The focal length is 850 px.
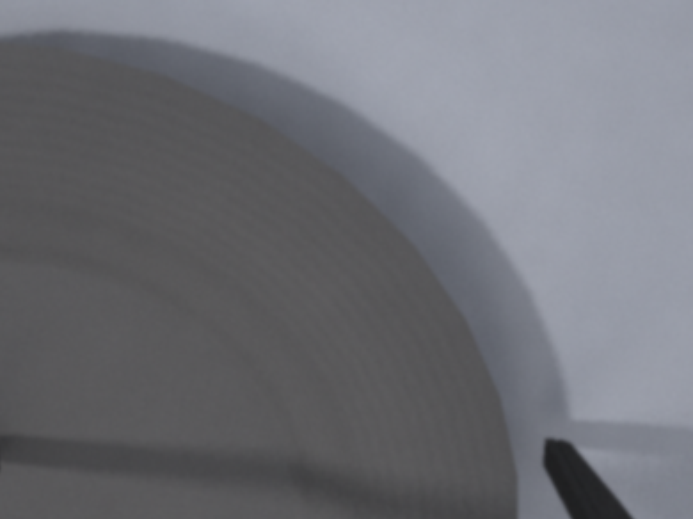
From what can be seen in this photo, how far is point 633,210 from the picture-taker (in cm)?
16.4

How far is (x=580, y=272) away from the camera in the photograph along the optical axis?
0.550 ft

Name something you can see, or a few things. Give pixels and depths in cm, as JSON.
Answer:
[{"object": "plate", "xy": [63, 324], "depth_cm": 15.8}]

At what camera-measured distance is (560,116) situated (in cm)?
15.6

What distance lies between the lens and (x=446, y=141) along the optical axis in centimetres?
15.6

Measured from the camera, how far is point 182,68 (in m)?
0.146

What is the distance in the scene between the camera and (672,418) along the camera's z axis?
18.1 cm

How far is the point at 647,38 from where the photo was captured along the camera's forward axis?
0.152 meters

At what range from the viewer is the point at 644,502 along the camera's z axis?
188 mm
